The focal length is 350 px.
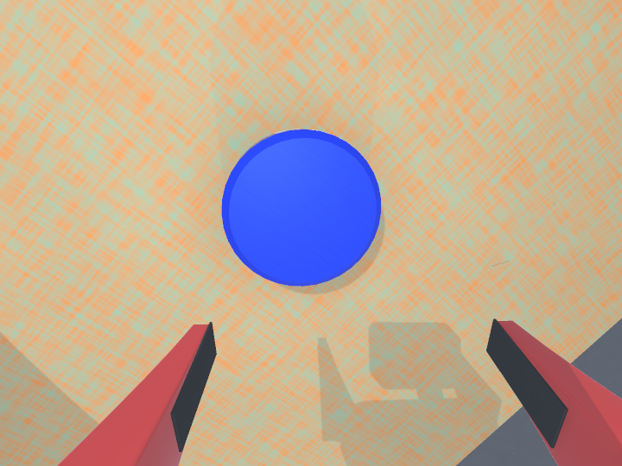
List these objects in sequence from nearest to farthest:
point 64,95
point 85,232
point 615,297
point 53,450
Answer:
point 64,95, point 85,232, point 53,450, point 615,297

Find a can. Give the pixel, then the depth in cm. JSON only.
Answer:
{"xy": [301, 207], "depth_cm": 18.0}

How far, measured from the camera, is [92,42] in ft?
0.579

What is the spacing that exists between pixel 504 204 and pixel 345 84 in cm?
13.3

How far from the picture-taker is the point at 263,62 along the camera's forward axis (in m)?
0.190

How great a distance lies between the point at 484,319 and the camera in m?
0.260

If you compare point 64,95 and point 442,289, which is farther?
point 442,289

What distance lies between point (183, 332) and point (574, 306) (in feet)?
0.945

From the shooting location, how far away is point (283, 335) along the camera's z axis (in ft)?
0.787

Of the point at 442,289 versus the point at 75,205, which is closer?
the point at 75,205

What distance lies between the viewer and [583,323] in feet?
0.901

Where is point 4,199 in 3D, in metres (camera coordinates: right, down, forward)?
(-0.168, -0.018, 0.191)

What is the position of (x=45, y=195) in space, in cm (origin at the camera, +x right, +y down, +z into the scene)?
(-14.7, -2.1, 19.4)

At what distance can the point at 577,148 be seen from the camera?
9.09 inches

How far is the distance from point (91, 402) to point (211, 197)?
0.536 feet

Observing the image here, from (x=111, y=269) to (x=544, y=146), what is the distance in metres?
0.283

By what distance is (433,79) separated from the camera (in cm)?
20.5

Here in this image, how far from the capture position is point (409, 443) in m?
0.285
